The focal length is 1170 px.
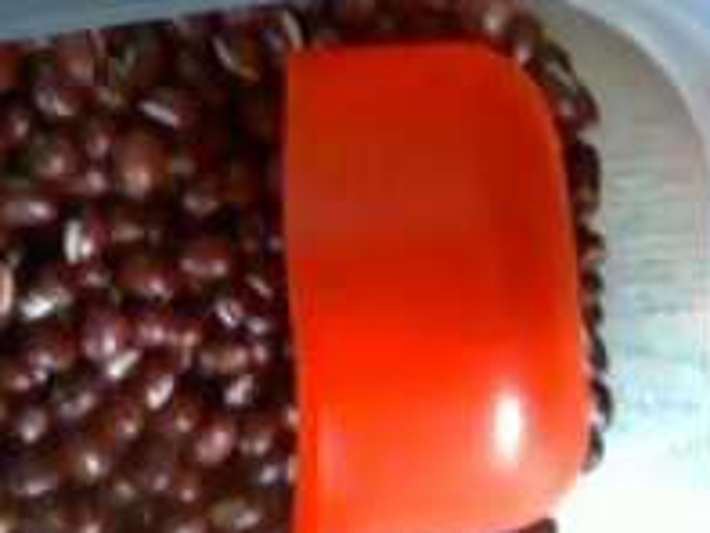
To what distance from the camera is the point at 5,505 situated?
141mm

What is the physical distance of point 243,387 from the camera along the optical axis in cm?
14.9

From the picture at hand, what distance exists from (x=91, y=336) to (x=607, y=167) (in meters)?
0.096

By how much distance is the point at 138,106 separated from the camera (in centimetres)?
13.6

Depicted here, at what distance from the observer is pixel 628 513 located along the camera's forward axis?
0.226 m

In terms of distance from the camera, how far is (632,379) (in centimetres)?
21.4

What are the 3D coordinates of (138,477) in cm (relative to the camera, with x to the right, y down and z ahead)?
(-2.7, 2.6, 14.9)

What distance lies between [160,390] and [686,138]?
10.1 centimetres

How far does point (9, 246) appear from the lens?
0.133 metres

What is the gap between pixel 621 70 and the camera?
0.189 meters

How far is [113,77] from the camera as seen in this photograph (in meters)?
0.134

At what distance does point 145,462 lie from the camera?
14.9 centimetres

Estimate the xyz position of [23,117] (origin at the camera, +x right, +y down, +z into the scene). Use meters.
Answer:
(-0.038, -0.017, 0.131)

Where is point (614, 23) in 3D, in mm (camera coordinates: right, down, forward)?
(25, -23, 111)
